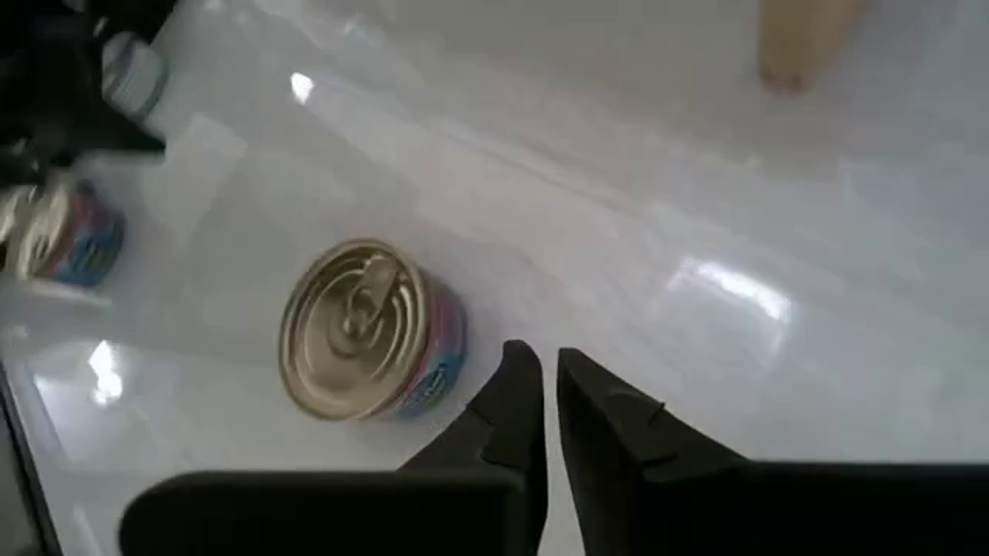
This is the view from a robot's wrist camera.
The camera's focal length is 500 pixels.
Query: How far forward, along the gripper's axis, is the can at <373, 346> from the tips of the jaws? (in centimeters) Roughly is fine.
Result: Around 10 centimeters to go.
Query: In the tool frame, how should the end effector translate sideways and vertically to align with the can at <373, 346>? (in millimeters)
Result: To center the can at <373, 346> on the tool axis, the gripper moves 68 millimeters to the left and 48 millimeters down.
